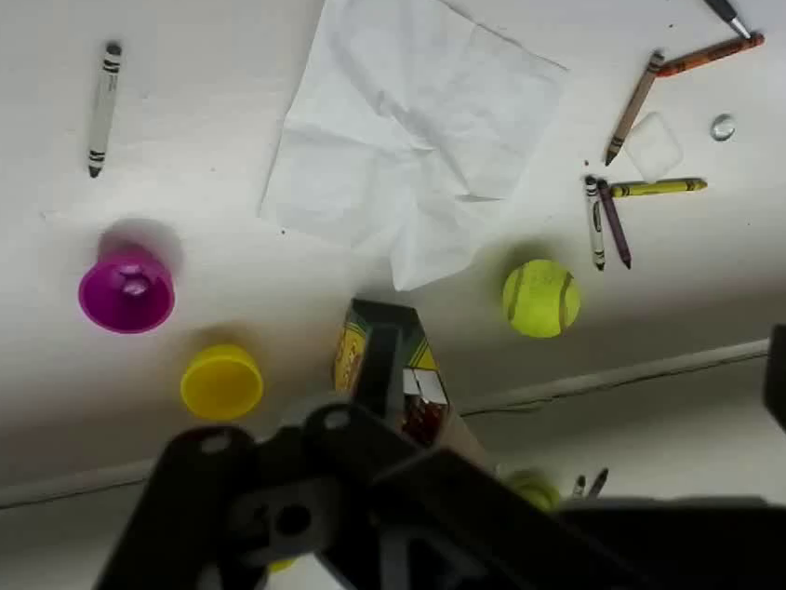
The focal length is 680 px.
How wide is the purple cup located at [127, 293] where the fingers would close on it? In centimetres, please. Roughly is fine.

About 6 cm, judging by the image.

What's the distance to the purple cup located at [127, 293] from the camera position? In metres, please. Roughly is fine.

I'd estimate 0.49 m.

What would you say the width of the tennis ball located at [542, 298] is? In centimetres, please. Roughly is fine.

About 6 cm across.

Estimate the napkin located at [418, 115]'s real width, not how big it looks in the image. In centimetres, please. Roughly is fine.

I'd say 18 cm.

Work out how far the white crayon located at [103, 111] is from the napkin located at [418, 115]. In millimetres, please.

The distance is about 203 mm.

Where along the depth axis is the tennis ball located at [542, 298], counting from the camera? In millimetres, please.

Its depth is about 523 mm.

